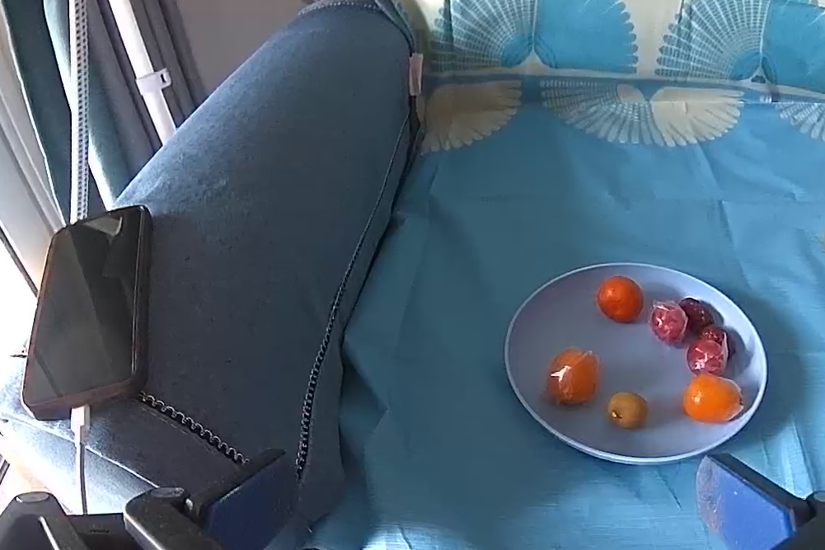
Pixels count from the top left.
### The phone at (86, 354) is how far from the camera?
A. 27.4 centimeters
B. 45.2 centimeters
A.

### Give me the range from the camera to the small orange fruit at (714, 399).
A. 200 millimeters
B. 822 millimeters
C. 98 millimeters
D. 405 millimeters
D.

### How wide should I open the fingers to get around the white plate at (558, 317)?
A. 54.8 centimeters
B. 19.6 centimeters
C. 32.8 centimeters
B.

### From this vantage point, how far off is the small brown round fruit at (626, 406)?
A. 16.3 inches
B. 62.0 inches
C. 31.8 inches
A.

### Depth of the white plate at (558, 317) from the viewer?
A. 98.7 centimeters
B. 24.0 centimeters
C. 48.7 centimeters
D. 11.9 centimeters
C.

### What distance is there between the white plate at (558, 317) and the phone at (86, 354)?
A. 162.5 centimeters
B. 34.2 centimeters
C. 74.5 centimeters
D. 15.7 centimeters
B.

